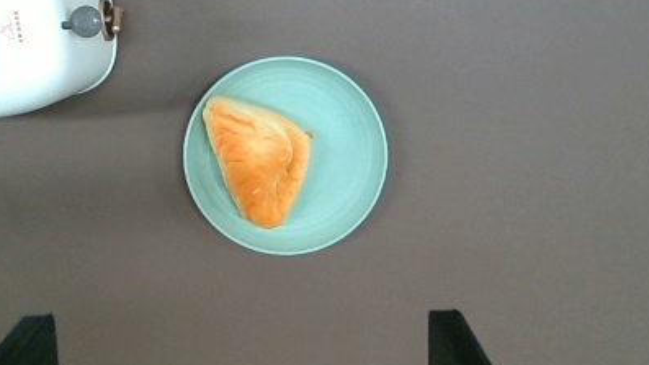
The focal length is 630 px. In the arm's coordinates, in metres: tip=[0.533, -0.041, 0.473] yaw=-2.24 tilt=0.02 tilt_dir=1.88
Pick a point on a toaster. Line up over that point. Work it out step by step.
Toaster: at (36, 43)
Going straight down, the gripper lands at: (286, 74)
Error right in the picture ≈ -0.179 m
Error up in the picture ≈ 0.044 m
Picture right, in the arm's axes = (cos(yaw), sin(yaw)) = (cos(-2.24), sin(-2.24)) = (-0.620, -0.784)
Picture up, in the arm's axes = (-sin(yaw), cos(yaw)) = (0.784, -0.620)
Move = error right * picture right + error up * picture up = -0.179 * (-0.620, -0.784) + 0.044 * (0.784, -0.620) = (0.145, 0.113) m
New position = tip + move = (0.533, -0.041) + (0.145, 0.113) = (0.678, 0.072) m
Length of the move = sqrt(0.145^2 + 0.113^2) = 0.184 m
Lined up before moving (within 0.02 m)? 0.184 >= 0.02, so no
